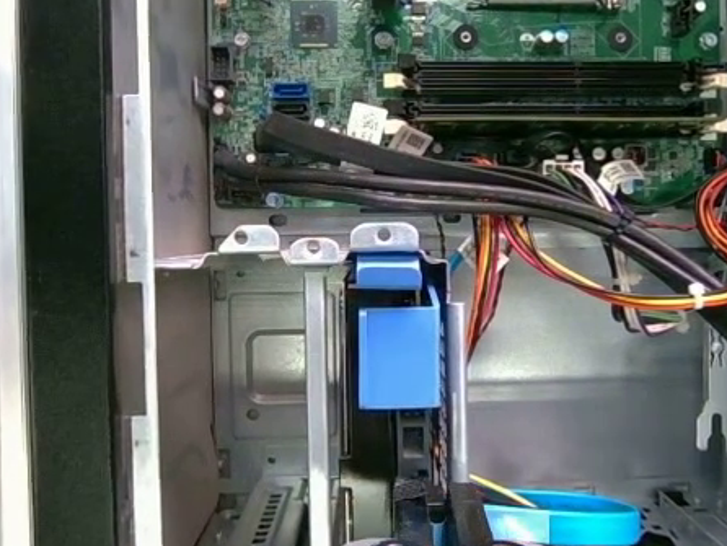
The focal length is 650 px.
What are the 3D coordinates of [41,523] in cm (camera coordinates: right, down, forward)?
(-7.4, 5.8, 15.3)

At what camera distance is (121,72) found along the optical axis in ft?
0.504

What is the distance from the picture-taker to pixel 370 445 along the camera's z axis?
173mm

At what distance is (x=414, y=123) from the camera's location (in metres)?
0.285

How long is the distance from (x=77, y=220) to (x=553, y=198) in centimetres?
16.6

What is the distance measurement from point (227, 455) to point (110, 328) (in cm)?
19.0

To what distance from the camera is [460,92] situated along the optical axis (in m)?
0.292

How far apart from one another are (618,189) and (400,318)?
0.601ft

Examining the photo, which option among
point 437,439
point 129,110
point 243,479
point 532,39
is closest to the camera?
point 129,110

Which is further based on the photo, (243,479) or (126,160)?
(243,479)

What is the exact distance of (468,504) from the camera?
0.451 ft

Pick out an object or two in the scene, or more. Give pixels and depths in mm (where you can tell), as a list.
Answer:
- flat blue cable (572, 519)
- motherboard (532, 49): 301 mm
- disk (395, 351): 167 mm

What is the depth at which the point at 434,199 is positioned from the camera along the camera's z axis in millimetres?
237

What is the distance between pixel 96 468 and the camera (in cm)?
15.3

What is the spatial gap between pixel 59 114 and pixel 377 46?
0.186 metres

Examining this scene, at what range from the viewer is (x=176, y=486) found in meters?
0.249

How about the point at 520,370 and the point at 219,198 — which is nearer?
the point at 219,198

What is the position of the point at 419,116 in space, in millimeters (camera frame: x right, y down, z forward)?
(26, -71, 289)
